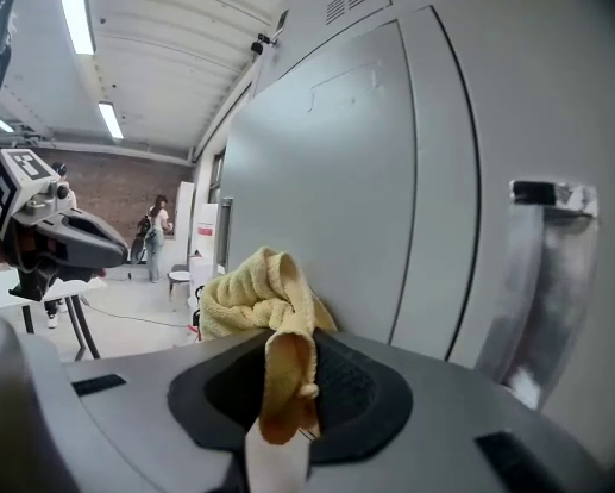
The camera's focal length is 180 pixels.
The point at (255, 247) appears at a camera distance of 0.191 m.
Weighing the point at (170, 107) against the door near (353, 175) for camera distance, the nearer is the door near (353, 175).
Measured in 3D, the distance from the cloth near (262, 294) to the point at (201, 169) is 4.034 m.
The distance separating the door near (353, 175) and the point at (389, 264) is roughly 0.060 m.
